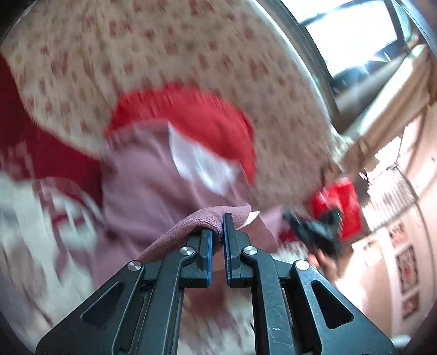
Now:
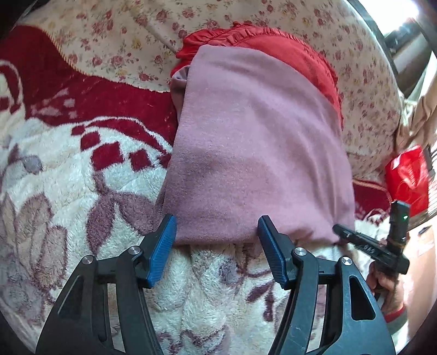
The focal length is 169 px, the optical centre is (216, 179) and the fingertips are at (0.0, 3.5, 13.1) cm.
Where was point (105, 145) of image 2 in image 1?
[56, 207]
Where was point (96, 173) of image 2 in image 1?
[54, 230]
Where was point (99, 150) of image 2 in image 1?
[53, 210]
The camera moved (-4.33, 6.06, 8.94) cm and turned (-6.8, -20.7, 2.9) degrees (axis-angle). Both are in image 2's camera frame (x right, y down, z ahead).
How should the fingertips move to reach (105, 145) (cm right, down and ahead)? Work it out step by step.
Match in image 1: (56, 207)
Lens distortion: too large to triangulate
Depth by eye ≈ 13.0 cm
Right of the camera ≈ -10.4 cm
Down from the camera ≈ -3.1 cm
From the fingertips = (right, down, depth) − fingertips = (-10.4, -3.1, 13.0) − (0.0, 3.5, 13.1) = (-10.4, -6.6, -0.1) cm
Would closing now pinch that exact spot? no
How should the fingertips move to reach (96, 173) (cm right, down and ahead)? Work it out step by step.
Match in image 1: (54, 230)
Lens distortion: too large to triangulate
Depth by eye ≈ 11.5 cm
Right of the camera ≈ -10.0 cm
Down from the camera ≈ -0.5 cm
From the fingertips = (right, down, depth) − fingertips = (-10.0, -0.5, 11.5) − (0.0, 3.5, 13.1) = (-10.0, -4.0, -1.6) cm
Would closing now pinch that exact spot? no
